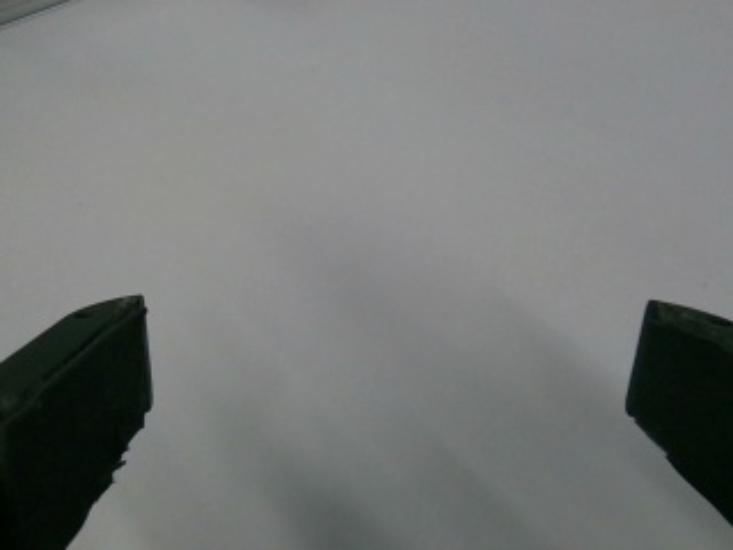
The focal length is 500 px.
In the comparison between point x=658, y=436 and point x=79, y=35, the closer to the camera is point x=658, y=436.
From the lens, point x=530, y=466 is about 13.3 centimeters away.
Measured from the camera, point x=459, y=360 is 15.1 centimeters away.
